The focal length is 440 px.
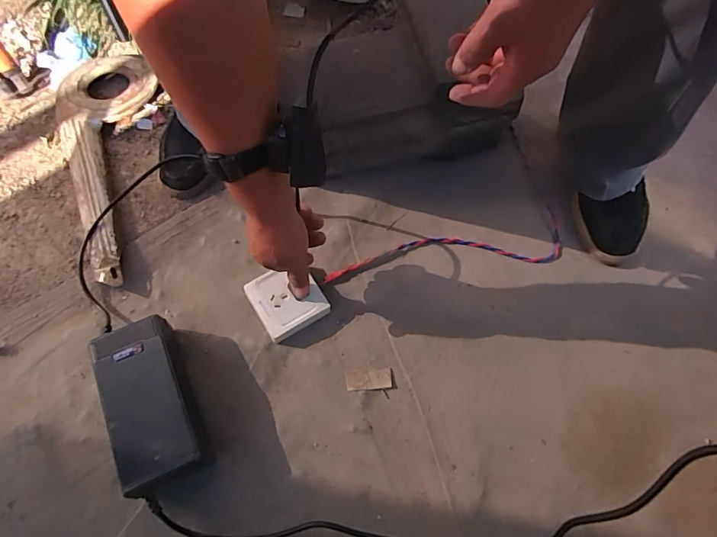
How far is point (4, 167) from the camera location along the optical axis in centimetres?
67.2

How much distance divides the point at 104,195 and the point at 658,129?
2.411 ft

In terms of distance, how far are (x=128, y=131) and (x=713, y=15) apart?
761 mm

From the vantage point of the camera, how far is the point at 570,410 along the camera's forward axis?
0.549 m

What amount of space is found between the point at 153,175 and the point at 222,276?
0.202m

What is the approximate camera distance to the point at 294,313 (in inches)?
22.16

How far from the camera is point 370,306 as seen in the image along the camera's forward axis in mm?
601

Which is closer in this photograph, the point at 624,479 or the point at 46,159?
the point at 624,479

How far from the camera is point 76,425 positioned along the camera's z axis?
509 mm

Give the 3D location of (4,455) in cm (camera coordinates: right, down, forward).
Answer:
(-39.4, 20.8, 48.4)

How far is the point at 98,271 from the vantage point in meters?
0.582

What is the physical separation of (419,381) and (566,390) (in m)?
0.189

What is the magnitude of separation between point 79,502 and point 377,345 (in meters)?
0.374

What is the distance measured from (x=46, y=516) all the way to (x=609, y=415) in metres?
0.656

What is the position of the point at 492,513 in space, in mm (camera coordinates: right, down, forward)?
(150, 274, 487)

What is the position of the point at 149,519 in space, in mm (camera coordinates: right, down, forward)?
(-225, 270, 469)

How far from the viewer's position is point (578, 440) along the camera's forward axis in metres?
0.533

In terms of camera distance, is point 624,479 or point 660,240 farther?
point 660,240

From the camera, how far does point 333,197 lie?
66.3cm

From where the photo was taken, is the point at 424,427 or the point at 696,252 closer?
the point at 424,427

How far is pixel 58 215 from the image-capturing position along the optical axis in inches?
25.15
